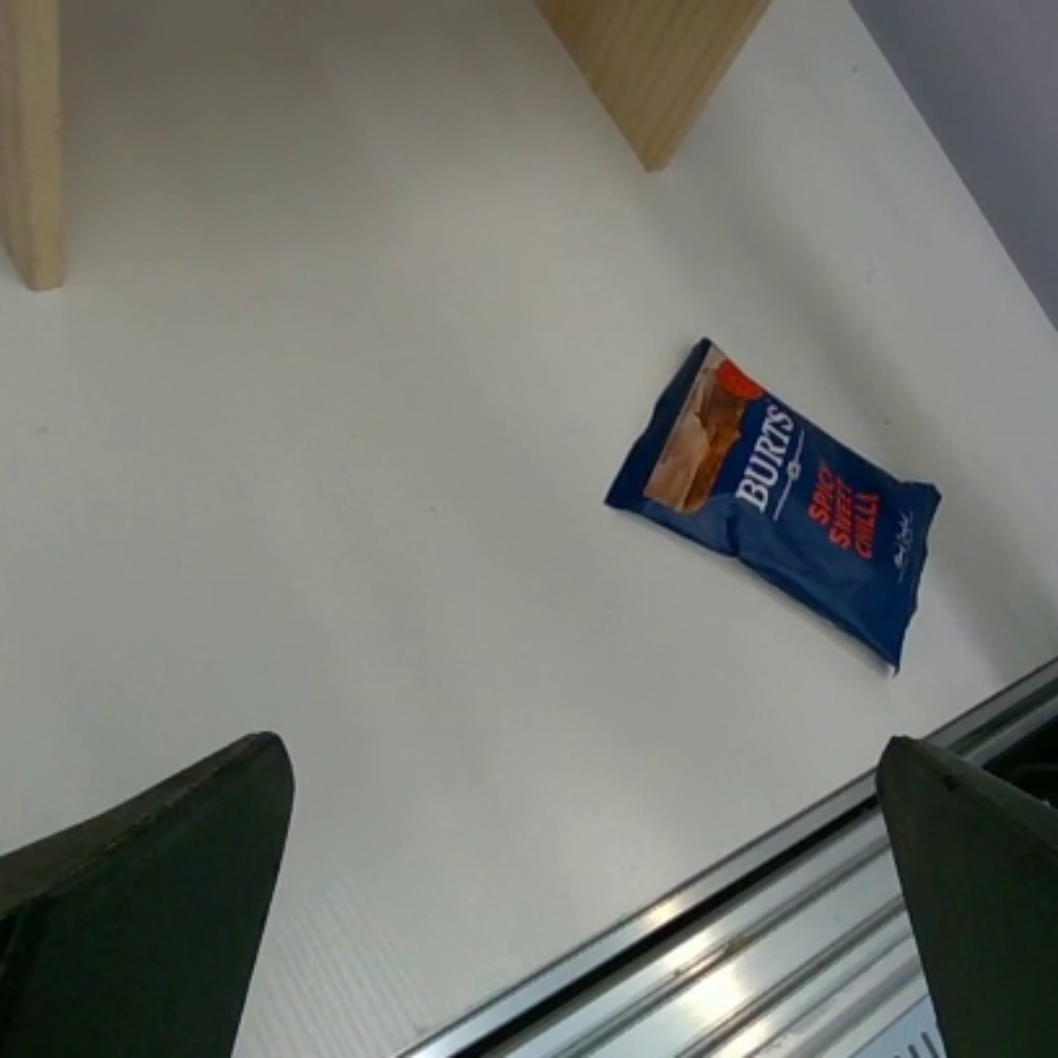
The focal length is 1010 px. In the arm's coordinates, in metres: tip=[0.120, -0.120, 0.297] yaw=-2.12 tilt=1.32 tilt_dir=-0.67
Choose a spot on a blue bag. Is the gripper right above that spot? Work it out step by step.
Blue bag: at (732, 468)
Spot straight below the gripper: (279, 960)
Gap right in the picture ~ 0.202 m
Gap up in the picture ~ 0.270 m
Picture right, in the arm's axes = (cos(yaw), sin(yaw)) = (cos(-2.12), sin(-2.12)) = (-0.522, -0.853)
Picture up, in the arm's axes = (-sin(yaw), cos(yaw)) = (0.853, -0.522)
Move = gap right * picture right + gap up * picture up = 0.202 * (-0.522, -0.853) + 0.270 * (0.853, -0.522) = (0.125, -0.313) m
Target = tip + move = (0.120, -0.120) + (0.125, -0.313) = (0.245, -0.433) m
Distance to move = sqrt(0.125**2 + (-0.313)**2) = 0.337 m
Lined up (within 0.02 m)? 0.337 >= 0.02, so no
